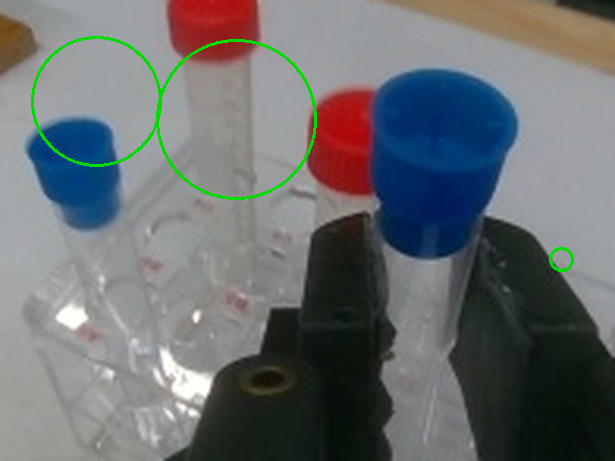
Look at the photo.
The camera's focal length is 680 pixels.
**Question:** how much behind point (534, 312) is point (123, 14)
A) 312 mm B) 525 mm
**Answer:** A)

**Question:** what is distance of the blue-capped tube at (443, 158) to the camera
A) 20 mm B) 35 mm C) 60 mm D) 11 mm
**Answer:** C)

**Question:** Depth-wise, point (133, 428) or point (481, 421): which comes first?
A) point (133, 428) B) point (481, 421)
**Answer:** B)

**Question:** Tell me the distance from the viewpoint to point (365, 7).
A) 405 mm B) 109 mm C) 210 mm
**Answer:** A)

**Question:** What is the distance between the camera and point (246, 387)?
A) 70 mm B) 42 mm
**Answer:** A)

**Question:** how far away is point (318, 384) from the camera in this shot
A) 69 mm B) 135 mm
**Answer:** A)

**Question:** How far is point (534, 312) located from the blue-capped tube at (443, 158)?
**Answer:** 26 mm

